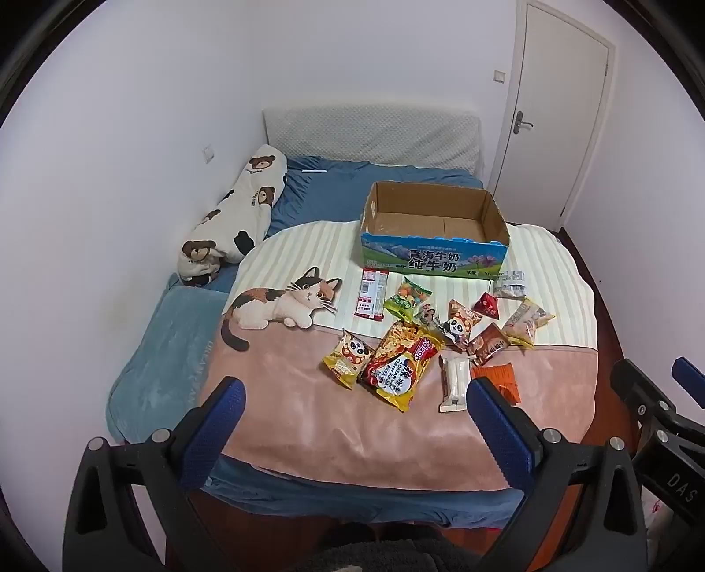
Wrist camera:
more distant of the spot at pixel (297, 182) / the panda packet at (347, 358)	The spot at pixel (297, 182).
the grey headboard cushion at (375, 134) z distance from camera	1576 millimetres.
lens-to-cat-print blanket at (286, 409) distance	463 millimetres.
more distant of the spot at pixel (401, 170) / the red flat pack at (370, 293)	The spot at pixel (401, 170).
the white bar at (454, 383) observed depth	459 millimetres.
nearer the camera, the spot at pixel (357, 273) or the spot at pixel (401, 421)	The spot at pixel (401, 421).
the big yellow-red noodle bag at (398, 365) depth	489 millimetres.
